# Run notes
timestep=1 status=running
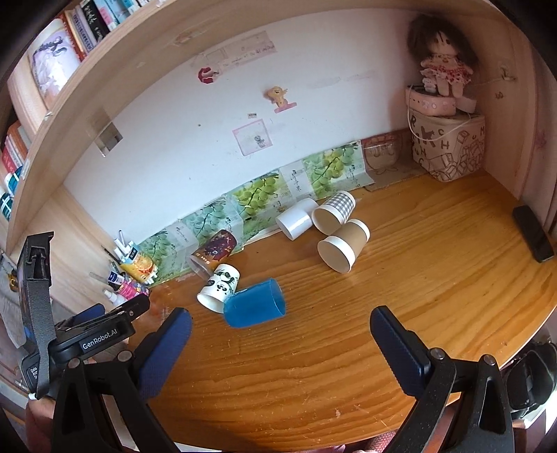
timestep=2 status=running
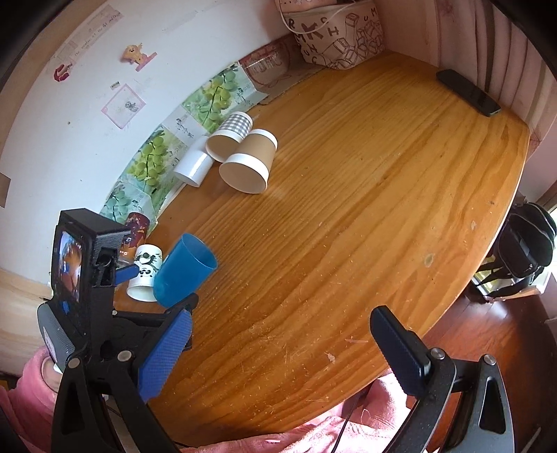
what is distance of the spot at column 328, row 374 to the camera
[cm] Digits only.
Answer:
20.9
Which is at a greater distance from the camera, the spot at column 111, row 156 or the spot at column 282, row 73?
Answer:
spot at column 282, row 73
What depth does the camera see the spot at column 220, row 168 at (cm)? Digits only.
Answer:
28.1
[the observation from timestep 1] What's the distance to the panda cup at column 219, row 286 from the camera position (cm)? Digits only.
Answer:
39.9
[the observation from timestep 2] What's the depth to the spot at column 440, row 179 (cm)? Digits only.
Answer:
21.9
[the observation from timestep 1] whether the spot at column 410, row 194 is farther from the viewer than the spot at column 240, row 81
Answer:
Yes.
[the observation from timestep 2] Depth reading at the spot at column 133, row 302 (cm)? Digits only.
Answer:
37.5
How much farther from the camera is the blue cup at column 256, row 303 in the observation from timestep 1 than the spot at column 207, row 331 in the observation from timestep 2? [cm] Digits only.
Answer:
6.5
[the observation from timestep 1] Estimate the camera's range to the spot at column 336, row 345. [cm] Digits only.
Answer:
30.4
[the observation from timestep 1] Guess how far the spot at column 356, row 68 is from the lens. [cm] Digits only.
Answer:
33.2
